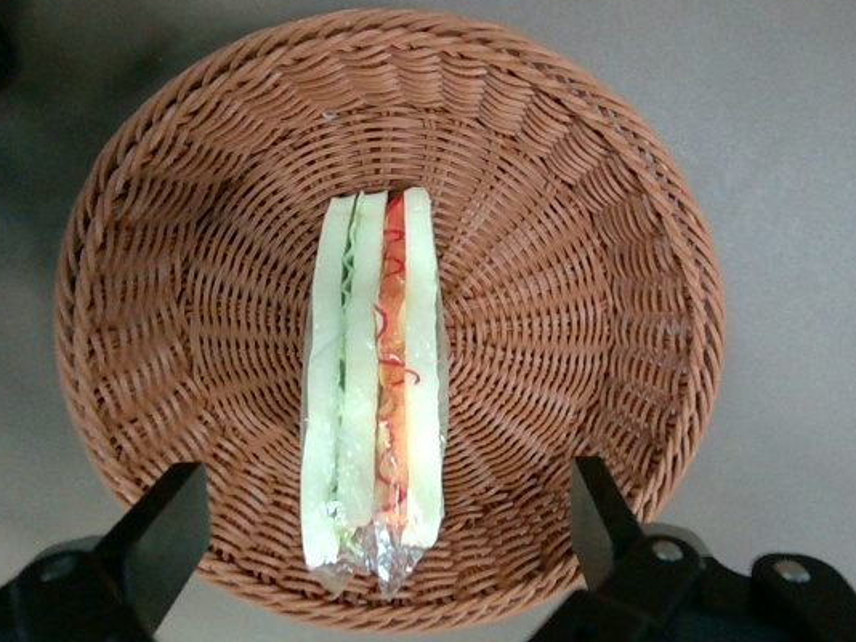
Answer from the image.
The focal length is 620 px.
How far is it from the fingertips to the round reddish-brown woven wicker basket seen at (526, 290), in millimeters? Something like 154 millimeters.
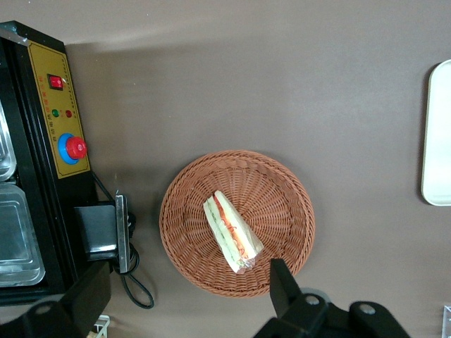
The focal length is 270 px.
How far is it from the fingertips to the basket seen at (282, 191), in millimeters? Something like 389 millimeters.
